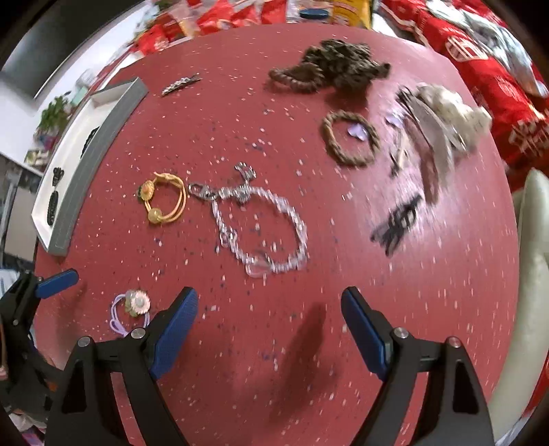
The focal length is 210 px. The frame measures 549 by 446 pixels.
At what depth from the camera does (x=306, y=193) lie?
158 millimetres

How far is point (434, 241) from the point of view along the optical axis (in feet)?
0.431

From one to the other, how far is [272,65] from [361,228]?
226 mm

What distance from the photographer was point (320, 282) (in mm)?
142

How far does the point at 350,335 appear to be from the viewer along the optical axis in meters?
0.129

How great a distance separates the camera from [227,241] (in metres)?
0.159

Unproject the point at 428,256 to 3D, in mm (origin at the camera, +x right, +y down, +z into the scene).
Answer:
(125, 18, 130)

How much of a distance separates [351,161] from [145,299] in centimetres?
20.5

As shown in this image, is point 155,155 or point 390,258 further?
point 155,155

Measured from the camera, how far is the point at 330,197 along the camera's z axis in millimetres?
154

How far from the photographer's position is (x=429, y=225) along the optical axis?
0.443ft

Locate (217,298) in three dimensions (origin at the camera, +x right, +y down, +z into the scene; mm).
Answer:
(-38, 49, 151)

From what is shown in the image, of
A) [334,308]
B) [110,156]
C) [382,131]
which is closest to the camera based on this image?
[334,308]

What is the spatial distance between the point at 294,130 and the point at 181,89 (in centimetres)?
18.5

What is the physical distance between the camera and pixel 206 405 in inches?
5.14

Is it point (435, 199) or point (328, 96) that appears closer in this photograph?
point (435, 199)

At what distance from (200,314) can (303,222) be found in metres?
0.106
